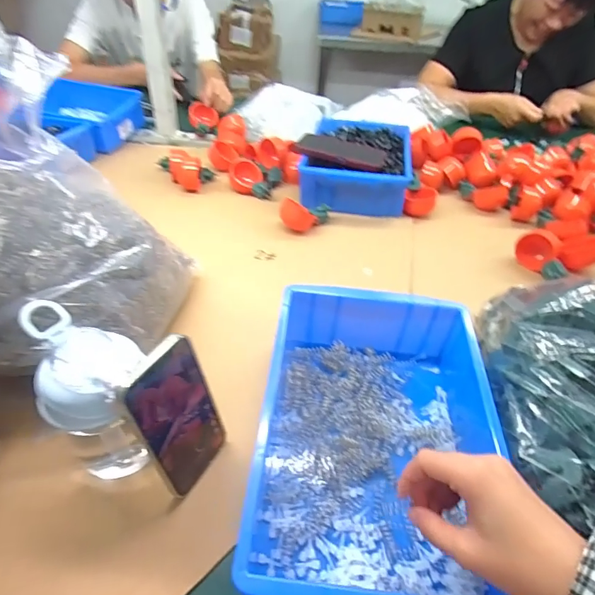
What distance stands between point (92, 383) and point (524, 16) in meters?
1.451

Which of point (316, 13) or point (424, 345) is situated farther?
point (316, 13)

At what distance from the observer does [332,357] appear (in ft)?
1.536

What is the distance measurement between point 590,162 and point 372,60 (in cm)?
160.7

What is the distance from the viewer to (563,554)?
236 mm

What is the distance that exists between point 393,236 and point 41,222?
53.4 centimetres

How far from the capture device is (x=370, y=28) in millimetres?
2058

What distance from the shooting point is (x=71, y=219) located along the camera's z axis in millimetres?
410

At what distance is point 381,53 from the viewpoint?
2061mm

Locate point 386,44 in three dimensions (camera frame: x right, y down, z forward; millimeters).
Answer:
(425, -1206, 1984)

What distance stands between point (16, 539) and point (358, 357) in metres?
0.361

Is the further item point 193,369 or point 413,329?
point 413,329

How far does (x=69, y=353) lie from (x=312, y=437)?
0.234 m

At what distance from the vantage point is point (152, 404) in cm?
32.0

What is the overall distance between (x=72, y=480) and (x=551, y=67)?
1.642m

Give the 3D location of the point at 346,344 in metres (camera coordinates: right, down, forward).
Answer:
(0.060, 0.057, 0.506)

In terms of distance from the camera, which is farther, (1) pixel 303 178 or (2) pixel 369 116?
(2) pixel 369 116

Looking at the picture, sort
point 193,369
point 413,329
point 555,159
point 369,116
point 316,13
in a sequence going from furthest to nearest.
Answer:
point 316,13, point 369,116, point 555,159, point 413,329, point 193,369

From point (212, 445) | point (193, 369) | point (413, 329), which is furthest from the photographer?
point (413, 329)

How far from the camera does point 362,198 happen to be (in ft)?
2.537

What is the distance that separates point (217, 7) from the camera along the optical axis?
2202mm

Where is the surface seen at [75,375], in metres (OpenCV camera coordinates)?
(-0.167, 0.059, 0.314)

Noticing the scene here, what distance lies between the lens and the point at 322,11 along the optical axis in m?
2.252
